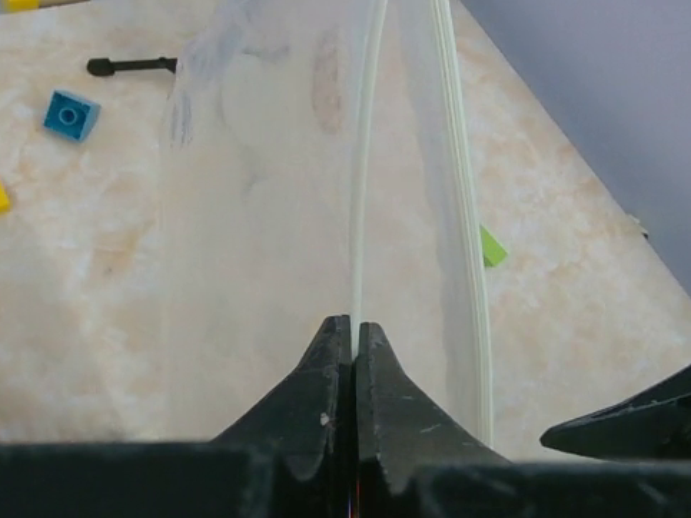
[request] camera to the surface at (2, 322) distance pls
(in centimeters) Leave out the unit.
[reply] 43.4
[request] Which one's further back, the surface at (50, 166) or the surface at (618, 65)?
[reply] surface at (618, 65)
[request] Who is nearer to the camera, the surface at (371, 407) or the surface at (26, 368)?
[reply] surface at (371, 407)
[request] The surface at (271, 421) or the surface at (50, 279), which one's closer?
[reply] surface at (271, 421)
